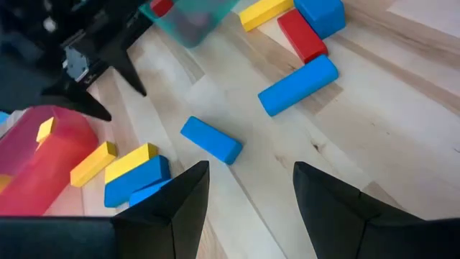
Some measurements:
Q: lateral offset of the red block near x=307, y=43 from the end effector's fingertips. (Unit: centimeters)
right: 7
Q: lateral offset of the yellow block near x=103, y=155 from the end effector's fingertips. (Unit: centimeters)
left: 19
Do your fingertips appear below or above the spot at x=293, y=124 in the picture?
below
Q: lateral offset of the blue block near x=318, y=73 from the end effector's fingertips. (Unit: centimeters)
right: 7
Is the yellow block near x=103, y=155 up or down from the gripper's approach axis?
down
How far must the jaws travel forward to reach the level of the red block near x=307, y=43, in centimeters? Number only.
16
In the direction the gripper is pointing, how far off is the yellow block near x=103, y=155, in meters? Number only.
0.19
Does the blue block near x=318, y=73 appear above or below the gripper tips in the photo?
above
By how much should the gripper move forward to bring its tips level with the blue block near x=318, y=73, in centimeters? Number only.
13
